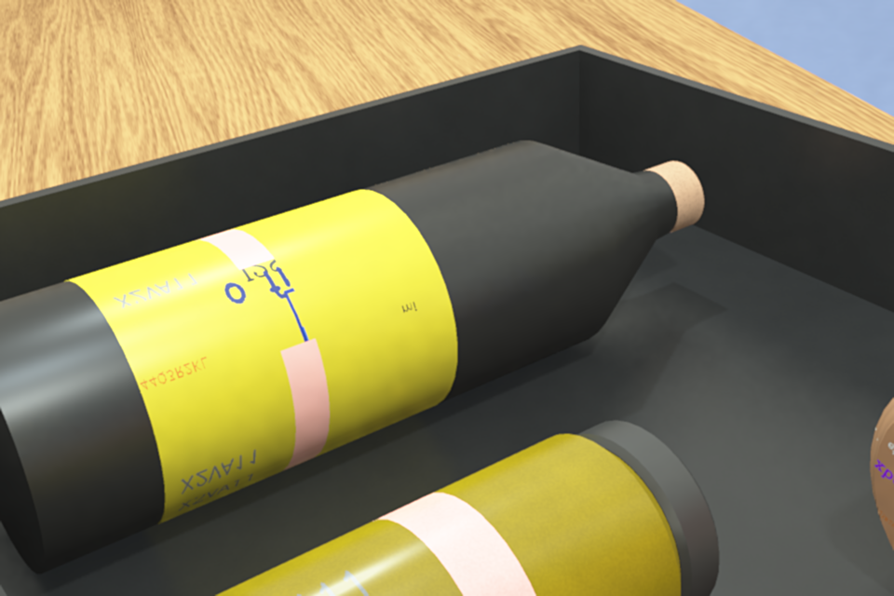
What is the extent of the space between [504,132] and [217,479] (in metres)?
0.302

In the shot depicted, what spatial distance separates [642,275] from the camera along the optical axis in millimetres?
580

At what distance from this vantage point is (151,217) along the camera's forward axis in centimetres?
54.3

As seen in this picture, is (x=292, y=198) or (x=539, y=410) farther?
(x=292, y=198)

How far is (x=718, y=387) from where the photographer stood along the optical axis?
492 mm

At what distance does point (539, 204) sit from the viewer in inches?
18.33

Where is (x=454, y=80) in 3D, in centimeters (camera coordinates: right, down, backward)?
(0.4, -11.0, -62.0)

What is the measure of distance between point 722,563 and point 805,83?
502 millimetres

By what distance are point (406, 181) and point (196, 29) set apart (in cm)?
59.2

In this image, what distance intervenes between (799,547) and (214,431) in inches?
7.67

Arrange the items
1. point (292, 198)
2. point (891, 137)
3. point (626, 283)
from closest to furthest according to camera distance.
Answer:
1. point (626, 283)
2. point (292, 198)
3. point (891, 137)

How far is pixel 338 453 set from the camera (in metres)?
0.463

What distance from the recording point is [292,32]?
982 mm

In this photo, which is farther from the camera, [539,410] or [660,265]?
[660,265]

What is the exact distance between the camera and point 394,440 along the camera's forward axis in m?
0.469

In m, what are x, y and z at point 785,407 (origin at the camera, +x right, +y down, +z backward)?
(0.131, 0.042, -0.478)

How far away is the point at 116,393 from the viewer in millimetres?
377
